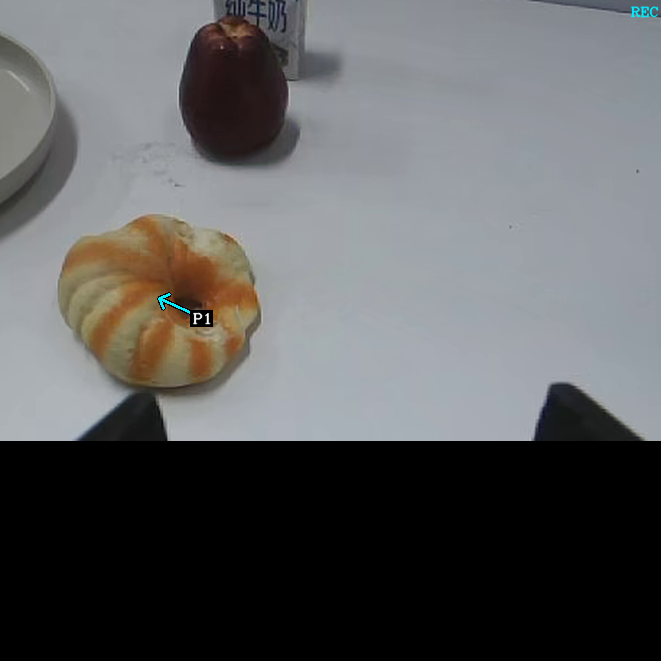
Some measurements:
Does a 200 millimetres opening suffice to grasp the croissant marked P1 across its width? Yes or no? yes
